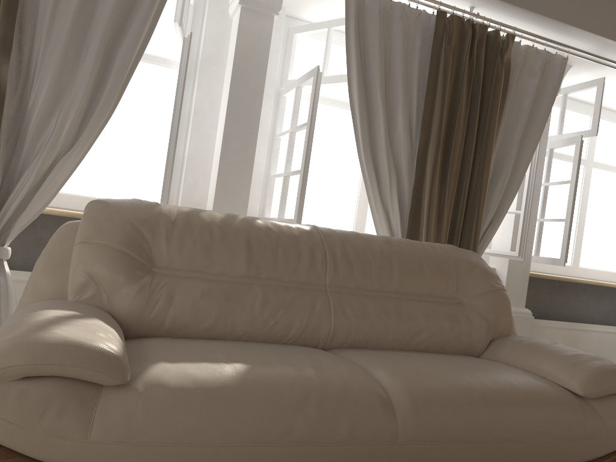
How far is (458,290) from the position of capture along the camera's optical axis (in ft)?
7.47

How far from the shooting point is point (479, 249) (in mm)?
3227

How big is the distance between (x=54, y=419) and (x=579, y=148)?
11.9 feet

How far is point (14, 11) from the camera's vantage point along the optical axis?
2.25m

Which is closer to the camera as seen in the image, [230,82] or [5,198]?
[5,198]

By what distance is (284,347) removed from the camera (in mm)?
1784

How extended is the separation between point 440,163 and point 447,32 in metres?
0.73

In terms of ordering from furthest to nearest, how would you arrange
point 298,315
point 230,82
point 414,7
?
1. point 414,7
2. point 230,82
3. point 298,315

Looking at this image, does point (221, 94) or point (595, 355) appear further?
point (221, 94)

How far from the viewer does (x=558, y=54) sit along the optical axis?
133 inches

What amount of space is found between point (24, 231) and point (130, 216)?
1514mm

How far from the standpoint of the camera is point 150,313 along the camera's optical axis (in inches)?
67.6

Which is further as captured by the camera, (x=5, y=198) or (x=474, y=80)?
(x=474, y=80)

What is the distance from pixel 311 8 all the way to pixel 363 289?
2.15 metres

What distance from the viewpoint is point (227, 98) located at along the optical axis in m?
3.02

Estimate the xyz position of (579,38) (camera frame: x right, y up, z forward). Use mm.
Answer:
(1699, 1202, 3336)

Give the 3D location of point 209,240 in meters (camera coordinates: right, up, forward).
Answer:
(-0.35, -0.04, 1.91)

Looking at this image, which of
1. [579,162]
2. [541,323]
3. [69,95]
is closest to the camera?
[69,95]

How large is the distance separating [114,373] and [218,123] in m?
2.36

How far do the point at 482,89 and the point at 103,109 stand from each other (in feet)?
6.88

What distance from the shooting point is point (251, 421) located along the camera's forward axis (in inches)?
51.6

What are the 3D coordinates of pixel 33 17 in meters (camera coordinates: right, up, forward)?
(-1.21, 0.94, 2.35)

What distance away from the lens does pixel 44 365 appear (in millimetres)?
1159
